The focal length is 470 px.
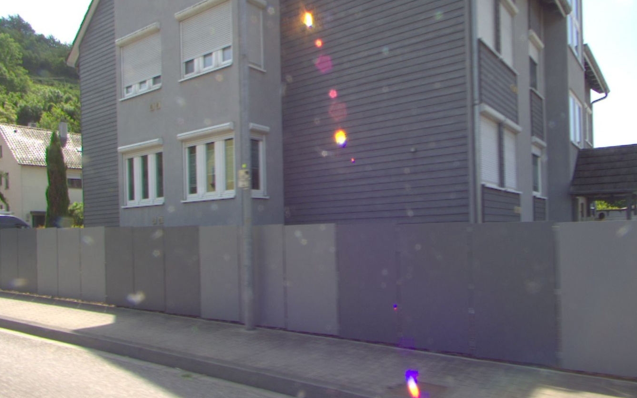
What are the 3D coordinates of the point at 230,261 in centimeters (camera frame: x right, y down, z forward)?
(-132, 92, 722)

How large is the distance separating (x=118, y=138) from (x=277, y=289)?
10661mm

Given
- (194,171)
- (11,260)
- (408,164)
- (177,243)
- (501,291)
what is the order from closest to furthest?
(501,291) → (177,243) → (408,164) → (194,171) → (11,260)

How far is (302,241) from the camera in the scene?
21.0ft

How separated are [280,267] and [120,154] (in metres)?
7.81

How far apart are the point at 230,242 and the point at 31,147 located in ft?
149

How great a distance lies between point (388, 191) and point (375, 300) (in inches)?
142

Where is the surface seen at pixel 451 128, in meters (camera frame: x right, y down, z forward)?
(2.38, -1.21, 8.17)

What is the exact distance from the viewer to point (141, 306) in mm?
8593

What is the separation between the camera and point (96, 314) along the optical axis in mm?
8211

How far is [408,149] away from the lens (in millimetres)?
8693

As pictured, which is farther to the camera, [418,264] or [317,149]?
[317,149]

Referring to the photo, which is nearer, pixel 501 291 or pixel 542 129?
pixel 501 291

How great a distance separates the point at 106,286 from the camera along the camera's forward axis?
366 inches

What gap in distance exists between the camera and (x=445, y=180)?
822 cm

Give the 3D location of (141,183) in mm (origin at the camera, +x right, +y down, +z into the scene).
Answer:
(-4370, -339, 12232)

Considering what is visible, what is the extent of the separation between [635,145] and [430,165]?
8101mm

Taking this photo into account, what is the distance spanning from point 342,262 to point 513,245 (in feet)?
7.16

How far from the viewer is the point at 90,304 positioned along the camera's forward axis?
360 inches

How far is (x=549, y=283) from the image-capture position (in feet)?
14.5

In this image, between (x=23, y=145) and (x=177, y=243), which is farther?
(x=23, y=145)

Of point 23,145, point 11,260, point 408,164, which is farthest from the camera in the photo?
point 23,145

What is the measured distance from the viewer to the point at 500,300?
4.69 metres
